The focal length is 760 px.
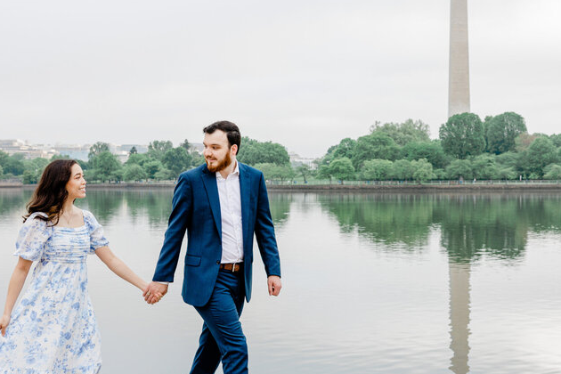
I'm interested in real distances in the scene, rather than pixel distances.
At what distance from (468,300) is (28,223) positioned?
11.6 meters

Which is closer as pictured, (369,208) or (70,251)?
(70,251)

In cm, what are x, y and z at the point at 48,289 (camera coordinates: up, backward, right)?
(-64, -486, -144)

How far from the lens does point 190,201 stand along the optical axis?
5.03 metres

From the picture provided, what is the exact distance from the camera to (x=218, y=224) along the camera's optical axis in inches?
197

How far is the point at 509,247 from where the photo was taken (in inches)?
972

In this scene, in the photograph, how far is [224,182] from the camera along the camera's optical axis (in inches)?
202

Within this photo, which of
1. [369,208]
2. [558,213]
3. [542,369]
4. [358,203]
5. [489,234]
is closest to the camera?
[542,369]

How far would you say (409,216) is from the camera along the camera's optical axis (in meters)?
43.9

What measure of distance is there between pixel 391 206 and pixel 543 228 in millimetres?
27400

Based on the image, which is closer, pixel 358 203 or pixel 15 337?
pixel 15 337

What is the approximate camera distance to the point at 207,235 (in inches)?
198

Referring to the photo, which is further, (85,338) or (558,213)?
(558,213)

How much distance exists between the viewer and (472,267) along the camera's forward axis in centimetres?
1981

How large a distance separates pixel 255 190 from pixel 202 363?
122 centimetres

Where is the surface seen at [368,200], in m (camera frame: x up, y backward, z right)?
(-1.38, -74.40, 8.71)

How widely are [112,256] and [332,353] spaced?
263 inches

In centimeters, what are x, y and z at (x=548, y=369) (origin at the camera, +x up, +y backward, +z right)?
(-246, -987, 359)

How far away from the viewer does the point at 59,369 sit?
4.85 meters

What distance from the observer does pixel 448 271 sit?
19275 millimetres

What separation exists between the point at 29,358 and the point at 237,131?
6.23ft

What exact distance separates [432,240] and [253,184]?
2316 cm

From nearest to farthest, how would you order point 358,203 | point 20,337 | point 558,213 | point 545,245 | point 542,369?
point 20,337, point 542,369, point 545,245, point 558,213, point 358,203
